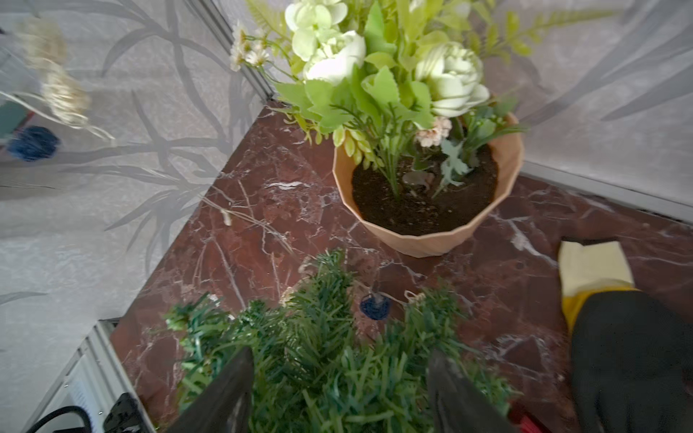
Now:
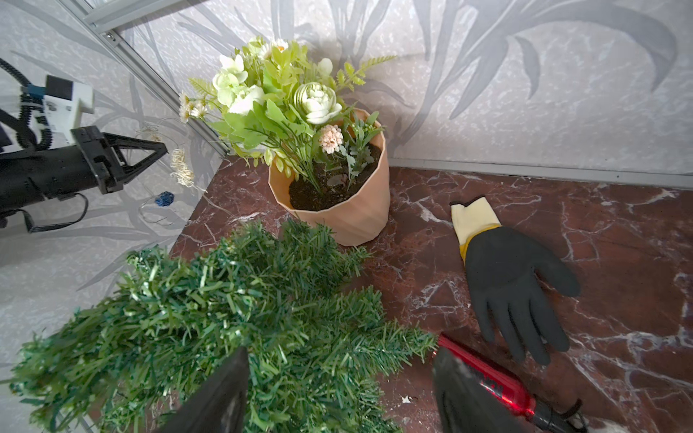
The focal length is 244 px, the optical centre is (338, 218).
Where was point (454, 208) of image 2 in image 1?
[567, 245]
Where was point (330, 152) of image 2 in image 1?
[426, 144]
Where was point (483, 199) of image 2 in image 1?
[615, 244]
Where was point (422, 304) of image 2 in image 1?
[495, 356]
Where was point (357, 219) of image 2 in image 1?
[441, 244]
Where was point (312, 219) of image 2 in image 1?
[388, 238]
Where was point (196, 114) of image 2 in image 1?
[253, 60]
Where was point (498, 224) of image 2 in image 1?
[631, 285]
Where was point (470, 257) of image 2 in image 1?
[585, 322]
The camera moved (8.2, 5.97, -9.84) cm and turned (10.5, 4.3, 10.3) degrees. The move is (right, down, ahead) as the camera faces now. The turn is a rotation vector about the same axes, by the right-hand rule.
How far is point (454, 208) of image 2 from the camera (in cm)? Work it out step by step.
Match in image 1: (567, 245)
Lens distortion: small
With the camera's turn undone = (567, 245) rotated by (-10.5, -4.3, -10.3) degrees = (544, 249)
Disparity in x = 544 - 454 = 90 px
Pixels from centre = 544 - 338 = 206 px
Depth = (focal length × move right - pixels from centre × move ahead) / disparity = (244 × 8.2 - 206 × (-9.84)) / 90 = (2000.8 - (-2027.04)) / 90 = 4027.84 / 90 = 44.8 cm
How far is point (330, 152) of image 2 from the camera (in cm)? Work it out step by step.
Match in image 1: (426, 144)
Lens distortion: small
With the camera's turn undone = (426, 144) rotated by (-10.5, -4.3, -10.3) degrees = (393, 180)
Disparity in x = 393 - 330 = 63 px
Pixels from centre = 393 - 338 = 55 px
Depth = (focal length × move right - pixels from centre × move ahead) / disparity = (244 × 8.2 - 55 × (-9.84)) / 63 = (2000.8 - (-541.2)) / 63 = 2542 / 63 = 40.3 cm
